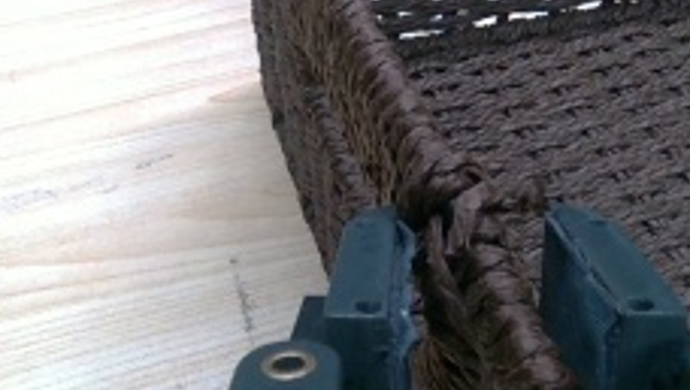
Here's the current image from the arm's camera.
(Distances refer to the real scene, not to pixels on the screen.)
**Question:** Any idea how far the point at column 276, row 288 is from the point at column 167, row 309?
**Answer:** 1.4 in

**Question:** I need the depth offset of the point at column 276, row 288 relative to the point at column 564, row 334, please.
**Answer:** 5.3 in

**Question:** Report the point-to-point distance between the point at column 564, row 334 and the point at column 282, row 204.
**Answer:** 6.6 in

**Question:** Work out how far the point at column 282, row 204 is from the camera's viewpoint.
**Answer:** 9.6 in

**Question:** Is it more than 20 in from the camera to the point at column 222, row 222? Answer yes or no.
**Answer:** no

